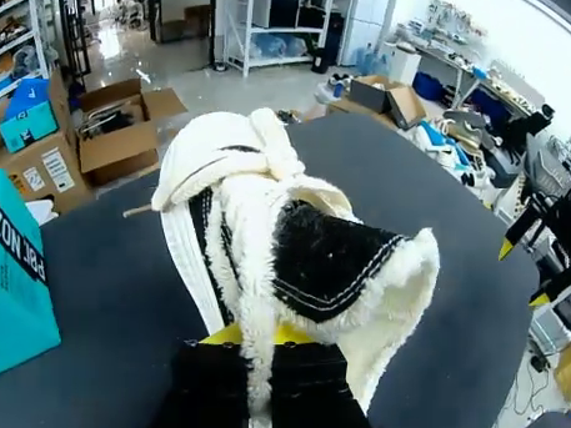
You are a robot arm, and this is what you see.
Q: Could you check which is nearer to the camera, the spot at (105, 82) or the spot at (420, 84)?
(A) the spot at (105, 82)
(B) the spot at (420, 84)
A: A
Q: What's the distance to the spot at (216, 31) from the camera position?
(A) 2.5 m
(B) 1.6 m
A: A
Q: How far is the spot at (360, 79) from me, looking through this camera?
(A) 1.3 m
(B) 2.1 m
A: A
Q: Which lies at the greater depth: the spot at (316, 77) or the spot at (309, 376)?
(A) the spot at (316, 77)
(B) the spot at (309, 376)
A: A
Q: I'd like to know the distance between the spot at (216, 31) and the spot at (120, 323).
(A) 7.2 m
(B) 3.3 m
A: B
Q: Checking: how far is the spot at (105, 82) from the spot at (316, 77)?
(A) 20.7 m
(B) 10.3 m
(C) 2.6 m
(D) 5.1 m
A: C
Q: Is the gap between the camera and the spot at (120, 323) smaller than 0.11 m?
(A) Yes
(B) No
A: B
